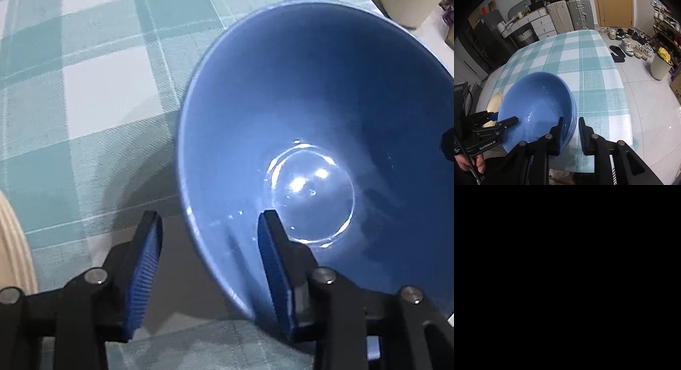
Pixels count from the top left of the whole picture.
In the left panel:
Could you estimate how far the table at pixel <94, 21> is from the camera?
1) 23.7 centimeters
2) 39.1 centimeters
1) 23.7 centimeters
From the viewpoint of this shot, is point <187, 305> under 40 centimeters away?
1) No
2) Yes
2) Yes
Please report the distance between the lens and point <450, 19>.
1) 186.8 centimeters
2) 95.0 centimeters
2) 95.0 centimeters
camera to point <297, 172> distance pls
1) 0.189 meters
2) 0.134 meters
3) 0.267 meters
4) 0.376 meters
1) 0.189 meters
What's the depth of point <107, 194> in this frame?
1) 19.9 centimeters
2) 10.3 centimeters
1) 19.9 centimeters
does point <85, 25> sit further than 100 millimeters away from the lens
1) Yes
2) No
1) Yes
